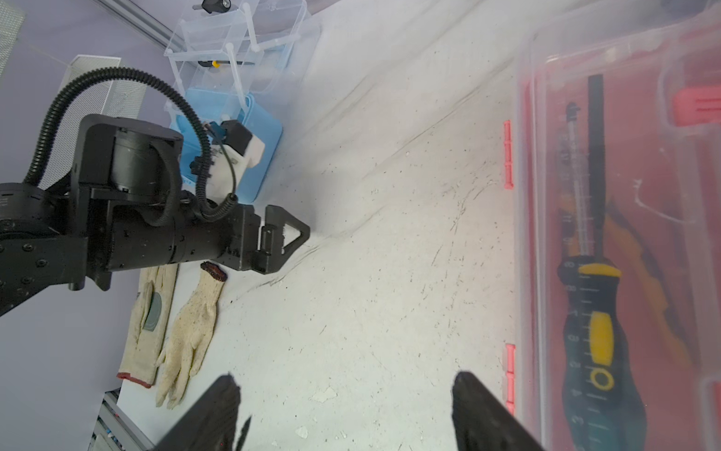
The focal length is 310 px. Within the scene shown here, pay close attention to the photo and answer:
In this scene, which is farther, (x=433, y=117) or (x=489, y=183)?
(x=433, y=117)

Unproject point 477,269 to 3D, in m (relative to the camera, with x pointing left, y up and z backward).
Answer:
(-0.107, -0.037, -0.298)

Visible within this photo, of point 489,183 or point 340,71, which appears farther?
point 340,71

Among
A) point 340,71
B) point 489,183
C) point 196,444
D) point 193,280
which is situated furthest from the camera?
point 193,280

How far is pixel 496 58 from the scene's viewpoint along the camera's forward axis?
0.34m

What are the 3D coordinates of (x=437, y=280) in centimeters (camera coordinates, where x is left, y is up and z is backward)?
(-7.4, -4.9, -31.6)

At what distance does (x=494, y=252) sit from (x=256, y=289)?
325mm

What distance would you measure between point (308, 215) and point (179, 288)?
12.73 inches

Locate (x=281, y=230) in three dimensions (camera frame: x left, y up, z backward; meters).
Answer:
(0.089, -0.005, -0.345)

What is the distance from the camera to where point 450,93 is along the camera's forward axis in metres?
0.36

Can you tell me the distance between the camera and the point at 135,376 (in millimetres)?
564

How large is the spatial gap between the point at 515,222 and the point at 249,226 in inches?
10.26

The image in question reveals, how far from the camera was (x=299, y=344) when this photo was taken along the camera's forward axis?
0.39 metres

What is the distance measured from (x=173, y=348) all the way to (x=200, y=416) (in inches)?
20.78

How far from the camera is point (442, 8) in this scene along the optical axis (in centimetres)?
39.5

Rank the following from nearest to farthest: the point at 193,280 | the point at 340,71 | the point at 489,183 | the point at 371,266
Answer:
the point at 489,183
the point at 371,266
the point at 340,71
the point at 193,280

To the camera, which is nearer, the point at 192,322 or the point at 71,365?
the point at 192,322

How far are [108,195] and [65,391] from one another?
600 mm

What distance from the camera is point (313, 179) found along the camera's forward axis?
17.47 inches

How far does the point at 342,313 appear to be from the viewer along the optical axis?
0.36 metres

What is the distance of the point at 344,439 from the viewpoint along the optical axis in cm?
32.7

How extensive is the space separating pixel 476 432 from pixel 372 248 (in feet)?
0.92

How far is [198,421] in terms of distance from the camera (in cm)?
7.4
